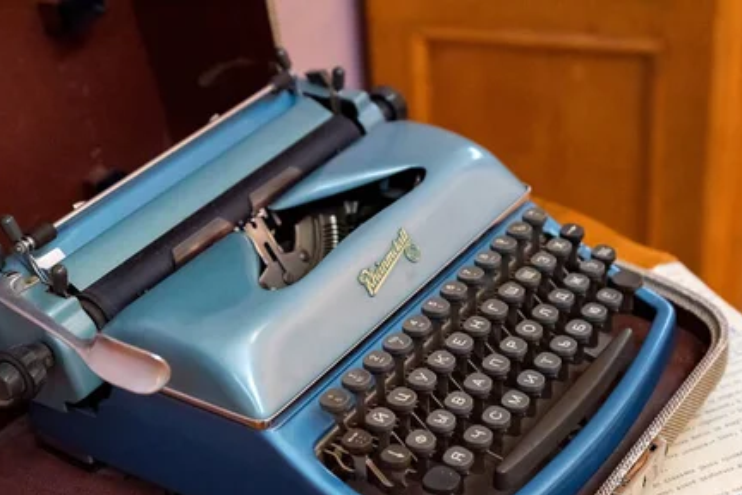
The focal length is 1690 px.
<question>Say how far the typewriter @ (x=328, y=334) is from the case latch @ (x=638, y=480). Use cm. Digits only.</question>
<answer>17.5</answer>
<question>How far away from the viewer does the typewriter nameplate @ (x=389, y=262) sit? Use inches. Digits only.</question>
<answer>34.5</answer>
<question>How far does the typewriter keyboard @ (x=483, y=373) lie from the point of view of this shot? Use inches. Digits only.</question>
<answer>33.6</answer>
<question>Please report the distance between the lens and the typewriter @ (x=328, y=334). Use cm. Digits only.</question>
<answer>83.8</answer>
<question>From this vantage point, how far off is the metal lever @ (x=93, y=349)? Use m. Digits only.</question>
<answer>0.802</answer>
